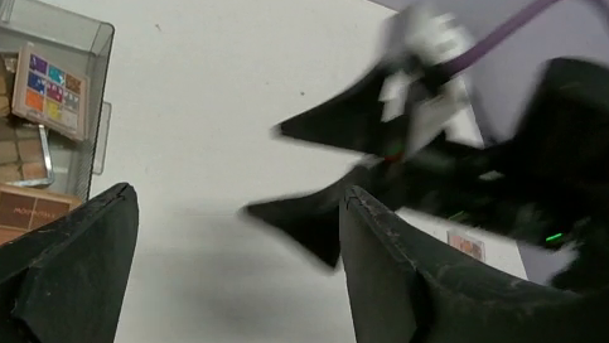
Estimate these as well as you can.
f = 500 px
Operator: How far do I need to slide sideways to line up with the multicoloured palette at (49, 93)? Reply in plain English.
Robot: Should be 0.176 metres left.
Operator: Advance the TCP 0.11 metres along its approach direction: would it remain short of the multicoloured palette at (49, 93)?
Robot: yes
